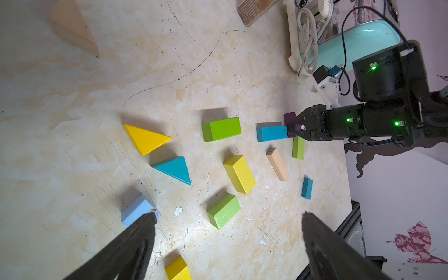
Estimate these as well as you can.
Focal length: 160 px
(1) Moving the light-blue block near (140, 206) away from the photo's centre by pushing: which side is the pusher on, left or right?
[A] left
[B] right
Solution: B
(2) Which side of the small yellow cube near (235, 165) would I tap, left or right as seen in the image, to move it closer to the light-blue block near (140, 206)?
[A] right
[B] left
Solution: A
